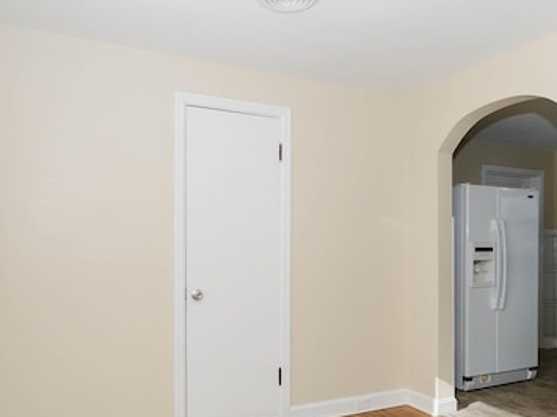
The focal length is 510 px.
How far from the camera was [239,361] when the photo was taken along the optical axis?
11.3 feet

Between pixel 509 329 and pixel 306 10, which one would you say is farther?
pixel 509 329

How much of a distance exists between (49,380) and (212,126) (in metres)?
1.84

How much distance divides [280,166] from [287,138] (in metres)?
0.21

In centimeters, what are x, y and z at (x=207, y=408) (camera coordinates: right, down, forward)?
(-46, 133, 335)

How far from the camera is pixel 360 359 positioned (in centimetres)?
385

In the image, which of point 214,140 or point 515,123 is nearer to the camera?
point 214,140

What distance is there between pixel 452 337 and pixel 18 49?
3474 millimetres

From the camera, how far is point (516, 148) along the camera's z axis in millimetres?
6074

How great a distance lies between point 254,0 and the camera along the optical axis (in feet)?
8.67

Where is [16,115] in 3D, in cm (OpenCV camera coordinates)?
(-146, -51, 303)

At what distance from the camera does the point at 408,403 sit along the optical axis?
3.92 m

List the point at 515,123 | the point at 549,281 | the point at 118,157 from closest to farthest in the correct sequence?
the point at 118,157 → the point at 515,123 → the point at 549,281

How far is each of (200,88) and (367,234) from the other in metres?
1.64

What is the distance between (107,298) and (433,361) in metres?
2.36

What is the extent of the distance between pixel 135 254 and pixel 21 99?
1.07 meters

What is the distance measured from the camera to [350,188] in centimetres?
392

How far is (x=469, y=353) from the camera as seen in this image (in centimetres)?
419

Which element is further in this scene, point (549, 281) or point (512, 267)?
point (549, 281)

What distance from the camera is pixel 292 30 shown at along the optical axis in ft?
9.76

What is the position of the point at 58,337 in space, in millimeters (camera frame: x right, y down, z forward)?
(-1263, 756, 3014)

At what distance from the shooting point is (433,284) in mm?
3798

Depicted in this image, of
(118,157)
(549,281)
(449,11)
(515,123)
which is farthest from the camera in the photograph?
(549,281)
